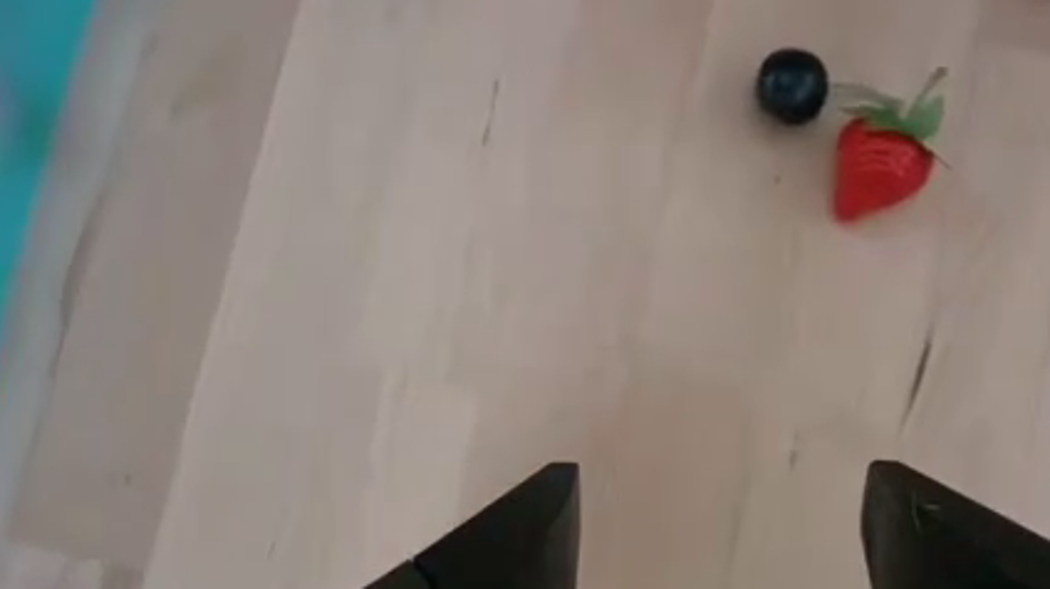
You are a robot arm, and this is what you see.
<question>Counting pixel columns from the left edge, does the small dark round fruit located at x=796, y=80 come after the middle column?</question>
<answer>yes</answer>
<question>The small dark round fruit located at x=796, y=80 lands on which side, left or right, if the image is flipped side-to-side?</question>
<answer>left</answer>
